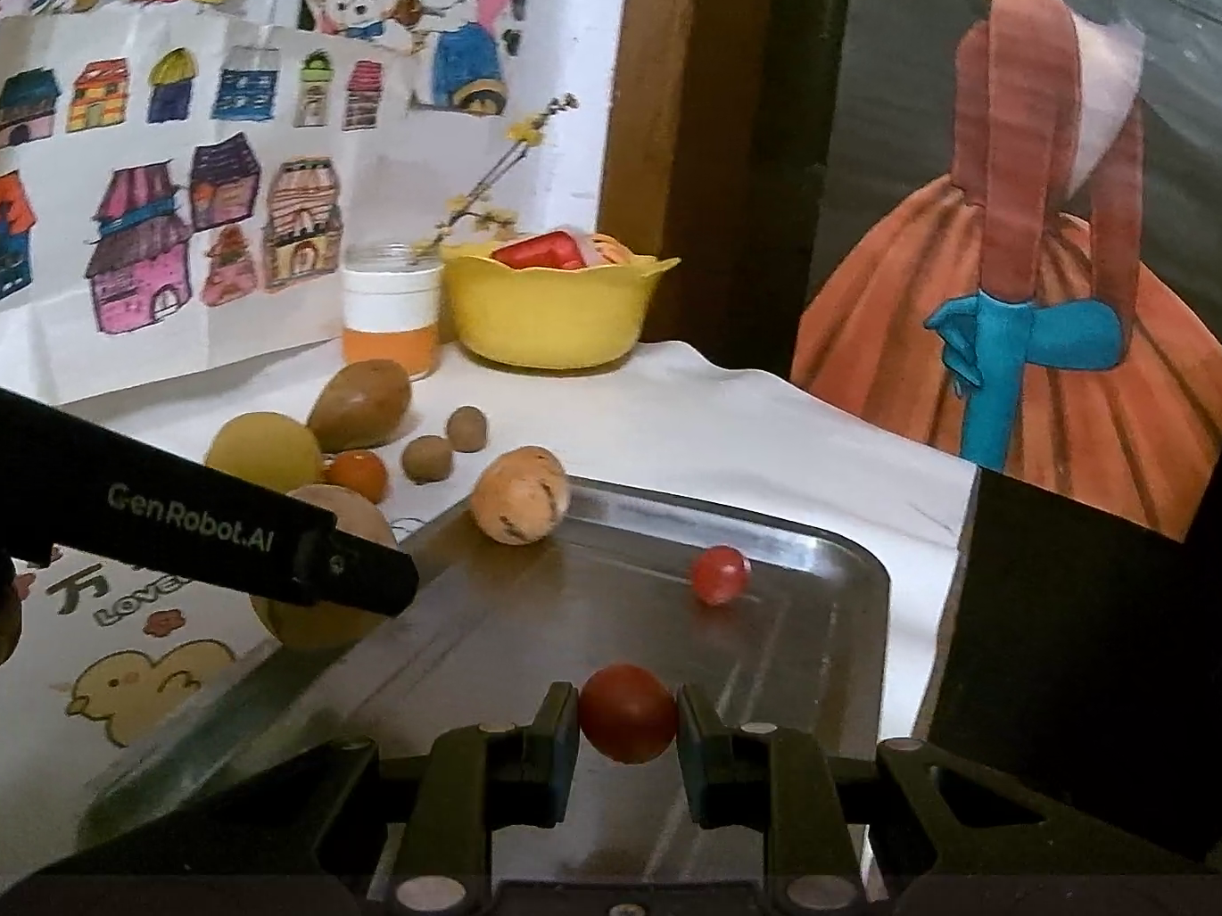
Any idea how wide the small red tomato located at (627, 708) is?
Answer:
23 millimeters
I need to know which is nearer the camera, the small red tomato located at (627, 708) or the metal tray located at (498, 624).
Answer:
The small red tomato
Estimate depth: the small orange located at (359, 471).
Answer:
321 millimeters
